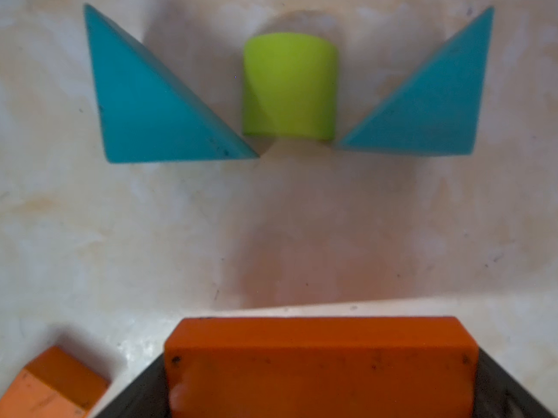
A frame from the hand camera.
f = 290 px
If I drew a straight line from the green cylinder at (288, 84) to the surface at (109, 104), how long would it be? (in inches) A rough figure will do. 2 in
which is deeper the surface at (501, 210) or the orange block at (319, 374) the surface at (501, 210)
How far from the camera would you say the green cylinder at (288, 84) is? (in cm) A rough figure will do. 10 cm
